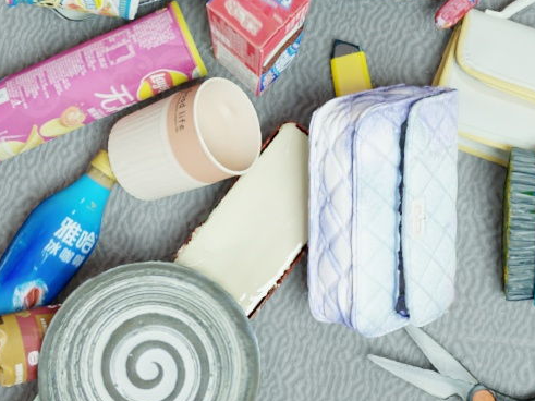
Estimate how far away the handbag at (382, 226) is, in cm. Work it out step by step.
Edges: (381, 87), (377, 337)
Actual span ~ 20.1 cm
Span in the image = sqrt((381 - 377)**2 + (337 - 87)**2) = 250 px
Focal length ~ 1000 px
Distance = focal length * actual span / span in the image = 1000 * 20.1 / 250 = 80.4 cm
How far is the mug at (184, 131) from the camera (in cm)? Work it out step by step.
Edges: (109, 165), (258, 115)
Actual span ~ 13.4 cm
Span in the image = sqrt((258 - 109)**2 + (165 - 115)**2) = 157 px
Distance = focal length * actual span / span in the image = 1000 * 13.4 / 157 = 85.4 cm
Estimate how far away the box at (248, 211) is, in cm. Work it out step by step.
Edges: (298, 124), (182, 266)
Actual span ~ 15.6 cm
Span in the image = sqrt((298 - 182)**2 + (266 - 124)**2) = 183 px
Distance = focal length * actual span / span in the image = 1000 * 15.6 / 183 = 85.2 cm
